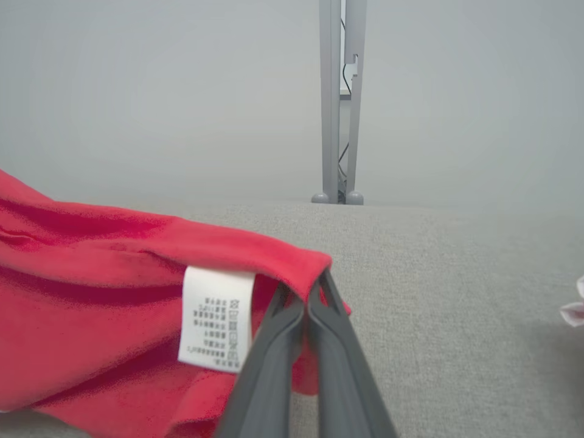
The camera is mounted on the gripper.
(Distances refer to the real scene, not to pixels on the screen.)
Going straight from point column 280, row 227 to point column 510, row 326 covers 8 in.
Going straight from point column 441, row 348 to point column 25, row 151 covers 37 in.
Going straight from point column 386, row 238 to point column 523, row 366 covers 6 in.
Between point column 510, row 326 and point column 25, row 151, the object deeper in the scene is point column 25, row 151.
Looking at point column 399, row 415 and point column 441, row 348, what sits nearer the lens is point column 399, row 415.
